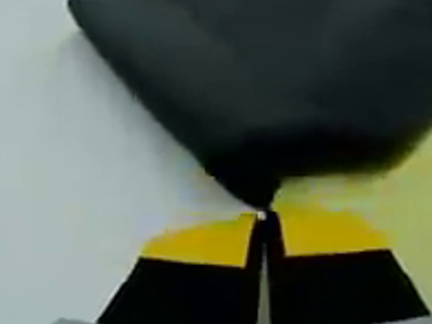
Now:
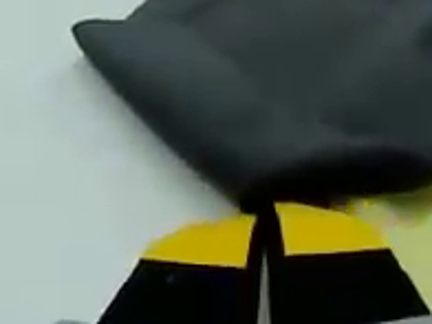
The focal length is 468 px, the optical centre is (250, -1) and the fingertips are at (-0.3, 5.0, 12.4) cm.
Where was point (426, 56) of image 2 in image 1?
[405, 24]
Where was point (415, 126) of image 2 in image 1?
[389, 96]
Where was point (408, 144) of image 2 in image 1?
[381, 114]
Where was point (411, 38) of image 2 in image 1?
[391, 7]
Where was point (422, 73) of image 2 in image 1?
[400, 42]
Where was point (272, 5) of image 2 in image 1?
out of view
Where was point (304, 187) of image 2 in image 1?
[282, 160]
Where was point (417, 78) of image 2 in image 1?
[396, 47]
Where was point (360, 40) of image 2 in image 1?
[342, 10]
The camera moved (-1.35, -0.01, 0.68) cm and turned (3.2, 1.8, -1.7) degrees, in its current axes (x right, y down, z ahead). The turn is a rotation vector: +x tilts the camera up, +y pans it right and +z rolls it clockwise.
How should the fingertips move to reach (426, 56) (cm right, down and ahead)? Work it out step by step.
Match in image 1: (405, 24)
Lens distortion: too large to triangulate
Depth by eye ≈ 17.1 cm
Right of the camera ≈ 6.8 cm
Down from the camera ≈ 2.2 cm
Offset = (right, down, depth) - fingertips = (6.8, 2.2, 17.1) - (-0.3, 5.0, 12.4) = (7.1, -2.8, 4.7) cm
Between the fingers? no
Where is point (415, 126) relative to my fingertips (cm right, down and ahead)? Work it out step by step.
Match in image 1: (389, 96)
Lens distortion: too large to triangulate
Depth by eye ≈ 14.4 cm
Right of the camera ≈ 5.5 cm
Down from the camera ≈ 4.2 cm
Offset = (right, down, depth) - fingertips = (5.5, 4.2, 14.4) - (-0.3, 5.0, 12.4) = (5.8, -0.8, 2.0) cm
Between the fingers? no
